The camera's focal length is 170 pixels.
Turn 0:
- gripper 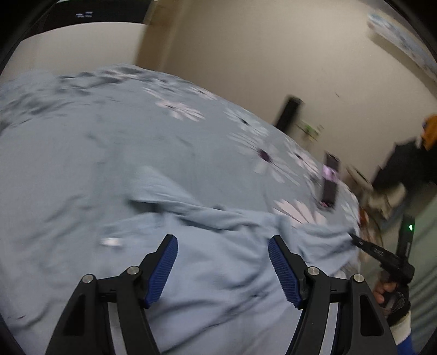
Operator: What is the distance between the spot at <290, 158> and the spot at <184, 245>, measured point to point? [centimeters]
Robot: 48.5
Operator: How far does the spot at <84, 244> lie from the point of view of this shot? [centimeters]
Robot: 15.6
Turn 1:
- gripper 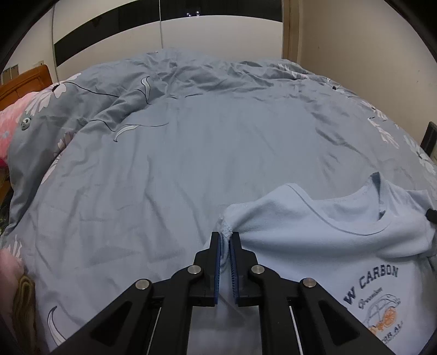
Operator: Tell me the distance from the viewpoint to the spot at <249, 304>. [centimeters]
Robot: 6.2
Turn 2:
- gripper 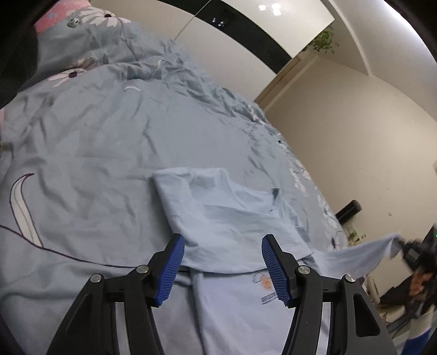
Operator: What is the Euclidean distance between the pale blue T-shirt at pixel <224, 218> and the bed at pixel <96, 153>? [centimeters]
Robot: 23.0
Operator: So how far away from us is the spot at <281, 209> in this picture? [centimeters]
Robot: 38.5
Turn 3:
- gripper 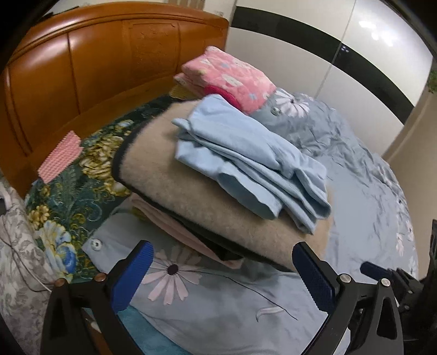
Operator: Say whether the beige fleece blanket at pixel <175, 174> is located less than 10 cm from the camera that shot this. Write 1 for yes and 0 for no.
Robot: 0
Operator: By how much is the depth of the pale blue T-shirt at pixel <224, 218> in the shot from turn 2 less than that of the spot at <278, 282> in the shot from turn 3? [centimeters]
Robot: 8.8
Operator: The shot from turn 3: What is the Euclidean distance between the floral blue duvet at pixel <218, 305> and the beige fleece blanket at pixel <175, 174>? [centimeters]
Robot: 30.5
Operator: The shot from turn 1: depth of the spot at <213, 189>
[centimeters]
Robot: 19.8
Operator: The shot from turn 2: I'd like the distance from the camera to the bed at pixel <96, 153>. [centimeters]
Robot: 19.4
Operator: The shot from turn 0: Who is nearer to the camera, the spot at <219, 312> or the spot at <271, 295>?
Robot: spot at <219, 312>
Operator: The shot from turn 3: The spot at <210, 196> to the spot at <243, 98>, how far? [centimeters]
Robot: 46.8
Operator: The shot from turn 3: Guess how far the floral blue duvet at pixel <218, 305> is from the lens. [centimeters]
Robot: 31.8
